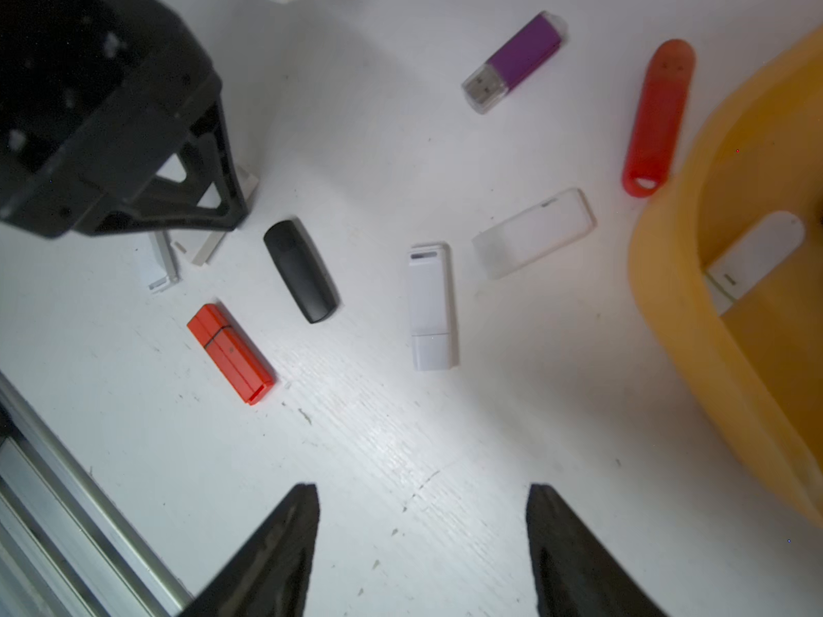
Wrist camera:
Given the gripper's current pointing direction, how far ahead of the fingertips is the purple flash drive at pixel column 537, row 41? 0.130 m.
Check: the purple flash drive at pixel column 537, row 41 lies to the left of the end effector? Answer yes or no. No.
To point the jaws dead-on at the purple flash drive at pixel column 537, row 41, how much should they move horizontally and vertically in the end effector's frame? Right by 0.056 m, up by 0.118 m.
